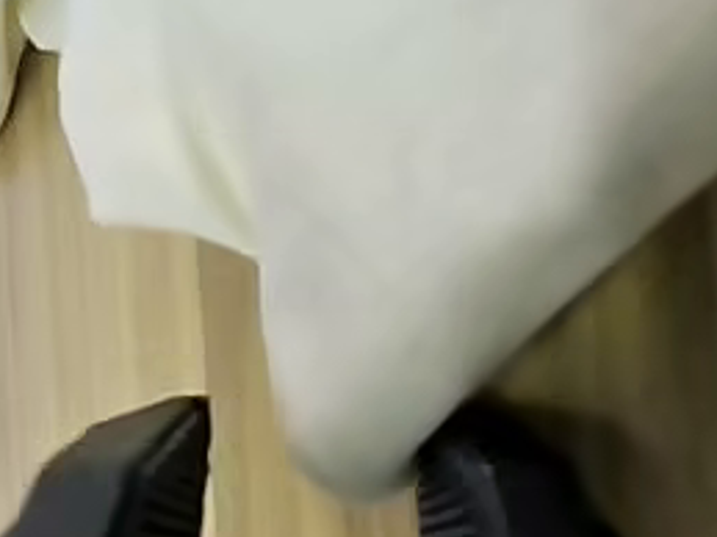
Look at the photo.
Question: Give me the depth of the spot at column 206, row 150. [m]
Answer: 0.117

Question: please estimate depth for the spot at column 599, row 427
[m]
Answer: 0.085

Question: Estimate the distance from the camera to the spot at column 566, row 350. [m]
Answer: 0.082

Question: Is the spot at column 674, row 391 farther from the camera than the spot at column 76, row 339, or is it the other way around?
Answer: spot at column 76, row 339

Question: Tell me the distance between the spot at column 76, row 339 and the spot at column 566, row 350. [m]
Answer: 0.136

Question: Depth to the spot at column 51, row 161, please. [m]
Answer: 0.195

